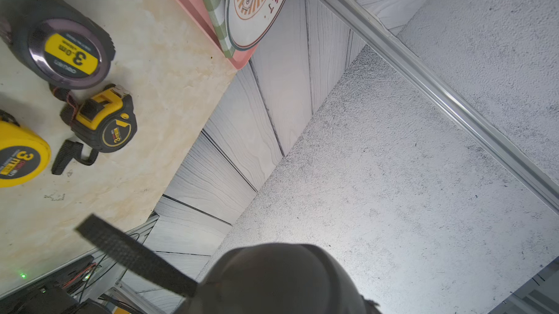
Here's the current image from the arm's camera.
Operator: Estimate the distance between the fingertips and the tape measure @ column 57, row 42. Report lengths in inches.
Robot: 8.8 in.
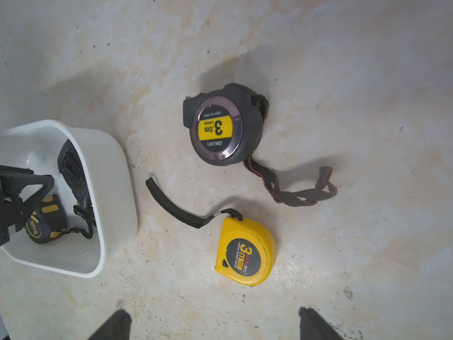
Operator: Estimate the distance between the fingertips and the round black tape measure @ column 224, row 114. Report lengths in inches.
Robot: 5.1 in.
